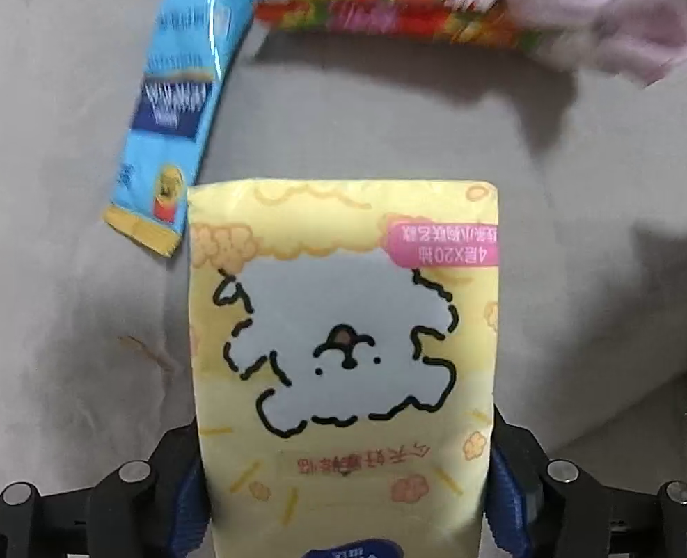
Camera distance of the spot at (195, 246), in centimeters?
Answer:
7.5 centimeters
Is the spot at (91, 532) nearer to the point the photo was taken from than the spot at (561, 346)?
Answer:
yes
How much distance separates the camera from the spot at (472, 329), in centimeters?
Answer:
7.7 centimeters
